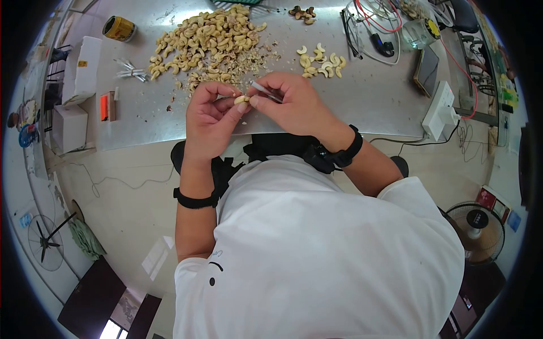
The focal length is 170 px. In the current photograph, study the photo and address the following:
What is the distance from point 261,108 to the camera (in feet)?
0.804

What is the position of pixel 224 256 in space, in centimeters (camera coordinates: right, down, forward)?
(-6.2, 12.5, 21.6)

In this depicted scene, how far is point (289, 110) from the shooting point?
22.8 centimetres

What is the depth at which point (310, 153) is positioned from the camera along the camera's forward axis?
0.318m

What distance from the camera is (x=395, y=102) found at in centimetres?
31.6

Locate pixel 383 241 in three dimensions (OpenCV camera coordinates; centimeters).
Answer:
(13.1, 8.4, 15.3)

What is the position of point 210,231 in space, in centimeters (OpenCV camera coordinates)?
(-11.2, 12.3, 30.6)

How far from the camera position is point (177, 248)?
30.4 cm

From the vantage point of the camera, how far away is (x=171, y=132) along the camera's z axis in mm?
350

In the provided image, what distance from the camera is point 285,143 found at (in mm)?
448

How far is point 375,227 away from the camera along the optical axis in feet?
0.572

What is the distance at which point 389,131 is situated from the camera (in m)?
0.341

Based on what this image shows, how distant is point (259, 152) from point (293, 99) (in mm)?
241

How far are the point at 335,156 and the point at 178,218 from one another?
316 millimetres

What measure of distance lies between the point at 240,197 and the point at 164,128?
0.795 ft
